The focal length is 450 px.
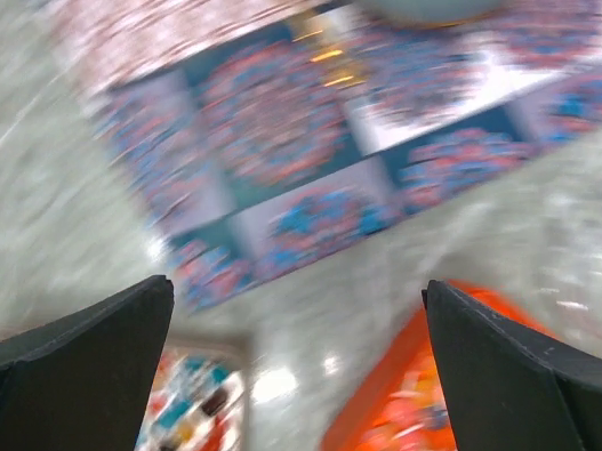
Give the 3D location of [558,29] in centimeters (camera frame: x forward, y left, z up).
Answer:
(35.0, -20.5, 15.7)

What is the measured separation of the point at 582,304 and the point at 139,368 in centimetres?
35.4

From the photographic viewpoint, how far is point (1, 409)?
0.07 metres

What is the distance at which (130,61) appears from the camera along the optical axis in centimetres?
34.3

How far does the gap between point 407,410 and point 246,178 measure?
218 millimetres

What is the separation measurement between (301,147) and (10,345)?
27.5 cm

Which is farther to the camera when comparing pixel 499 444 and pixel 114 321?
pixel 114 321

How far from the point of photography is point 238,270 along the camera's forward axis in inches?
13.44

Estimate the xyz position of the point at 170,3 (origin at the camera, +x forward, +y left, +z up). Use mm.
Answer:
(344, 99, 168)

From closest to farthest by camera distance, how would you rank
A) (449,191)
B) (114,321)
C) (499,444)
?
1. (499,444)
2. (114,321)
3. (449,191)

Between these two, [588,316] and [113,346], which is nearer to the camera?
[113,346]

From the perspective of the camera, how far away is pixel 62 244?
34.0cm

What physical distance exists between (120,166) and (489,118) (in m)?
0.29

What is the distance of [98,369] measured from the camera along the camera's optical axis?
0.10 meters

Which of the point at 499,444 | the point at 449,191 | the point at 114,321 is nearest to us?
the point at 499,444

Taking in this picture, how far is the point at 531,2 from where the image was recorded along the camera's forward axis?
34.9cm

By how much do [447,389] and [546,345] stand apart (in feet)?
0.14

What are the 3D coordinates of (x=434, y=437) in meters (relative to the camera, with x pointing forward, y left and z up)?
(0.341, -0.105, -0.166)

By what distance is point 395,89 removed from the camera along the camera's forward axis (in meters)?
0.35

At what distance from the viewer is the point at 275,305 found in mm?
345

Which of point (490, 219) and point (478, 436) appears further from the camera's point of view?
point (490, 219)

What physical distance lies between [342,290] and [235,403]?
0.12m

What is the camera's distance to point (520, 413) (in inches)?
3.14
